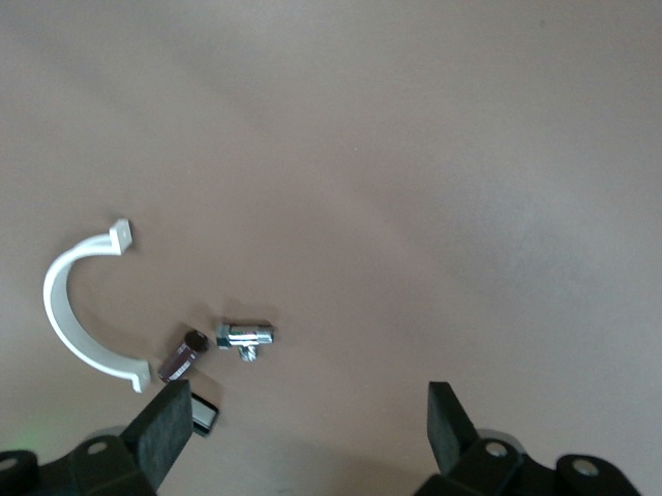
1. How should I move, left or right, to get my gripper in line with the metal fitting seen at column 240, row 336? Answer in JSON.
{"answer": "left"}
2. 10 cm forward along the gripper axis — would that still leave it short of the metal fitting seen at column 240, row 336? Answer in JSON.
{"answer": true}
